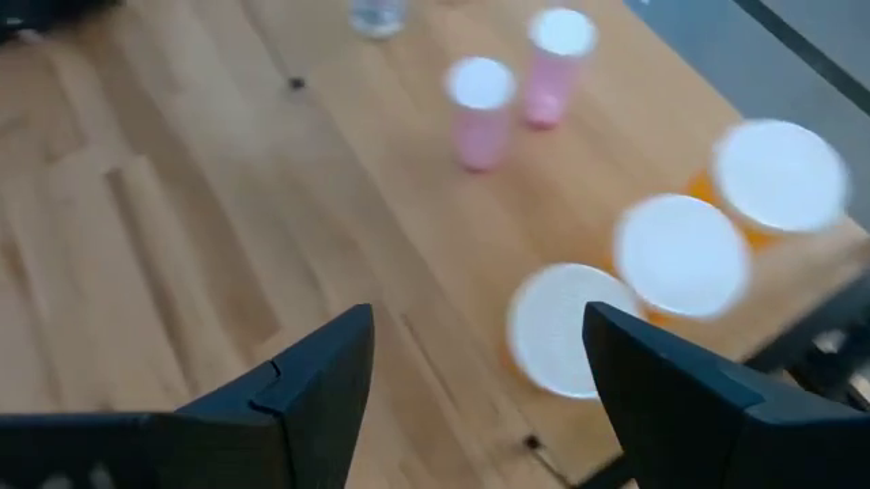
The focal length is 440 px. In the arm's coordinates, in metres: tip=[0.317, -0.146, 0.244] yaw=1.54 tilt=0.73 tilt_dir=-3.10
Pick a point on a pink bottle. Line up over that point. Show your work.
Pink bottle: at (481, 86)
Spot straight below the gripper: (478, 386)
Error right in the image: about 0.003 m
Error up in the image: about 0.108 m
Image right, in the arm's axes = (cos(yaw), sin(yaw)) = (cos(1.54), sin(1.54)) = (0.031, 1.000)
Image up, in the arm's axes = (-sin(yaw), cos(yaw)) = (-1.000, 0.031)
Move = error right * image right + error up * image up = 0.003 * (0.031, 1.000) + 0.108 * (-1.000, 0.031) = (-0.108, 0.006) m
Target = tip + move = (0.317, -0.146) + (-0.108, 0.006) = (0.209, -0.140) m
Distance to move = sqrt((-0.108)^2 + 0.006^2) = 0.108 m
Already lined up (within 0.02 m)? 0.108 >= 0.02, so no
